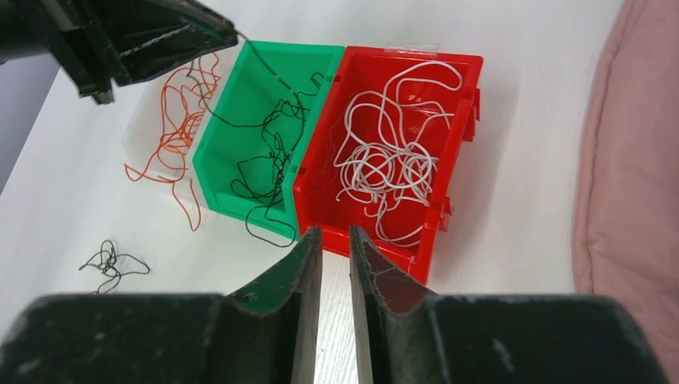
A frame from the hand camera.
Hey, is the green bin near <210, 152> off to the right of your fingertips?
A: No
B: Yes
A
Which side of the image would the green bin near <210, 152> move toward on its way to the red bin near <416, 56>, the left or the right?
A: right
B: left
A
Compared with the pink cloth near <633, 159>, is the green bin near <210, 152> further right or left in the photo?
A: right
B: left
B
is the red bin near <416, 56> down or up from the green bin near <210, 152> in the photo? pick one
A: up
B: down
A
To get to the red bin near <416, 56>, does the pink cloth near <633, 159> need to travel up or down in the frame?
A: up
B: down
A
